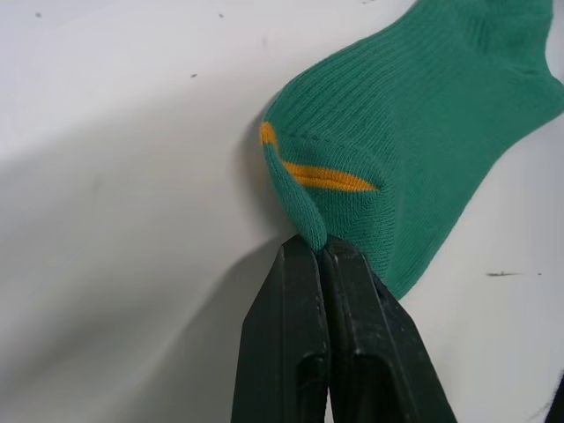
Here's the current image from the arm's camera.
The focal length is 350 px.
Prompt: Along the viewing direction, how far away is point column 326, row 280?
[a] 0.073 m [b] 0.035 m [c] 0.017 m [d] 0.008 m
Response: a

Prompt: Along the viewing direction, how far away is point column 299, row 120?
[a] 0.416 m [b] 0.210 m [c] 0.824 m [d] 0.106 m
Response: d

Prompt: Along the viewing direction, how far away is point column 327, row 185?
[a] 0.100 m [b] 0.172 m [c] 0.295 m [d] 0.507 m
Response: a

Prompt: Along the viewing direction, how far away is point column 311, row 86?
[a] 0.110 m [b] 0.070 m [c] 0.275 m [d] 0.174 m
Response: a

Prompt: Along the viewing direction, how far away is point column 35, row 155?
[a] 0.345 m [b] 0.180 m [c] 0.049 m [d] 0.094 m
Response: d

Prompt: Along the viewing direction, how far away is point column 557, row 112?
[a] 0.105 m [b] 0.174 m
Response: b

